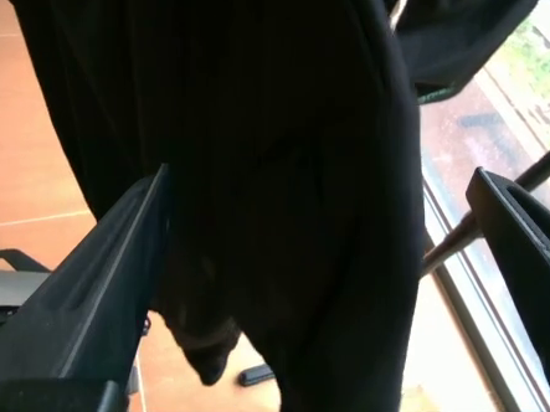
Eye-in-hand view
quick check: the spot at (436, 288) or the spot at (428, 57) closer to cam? The spot at (428, 57)
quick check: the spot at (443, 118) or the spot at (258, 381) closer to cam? The spot at (258, 381)
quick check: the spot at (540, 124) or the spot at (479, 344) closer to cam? The spot at (540, 124)
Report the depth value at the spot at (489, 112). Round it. Approximately 113 centimeters
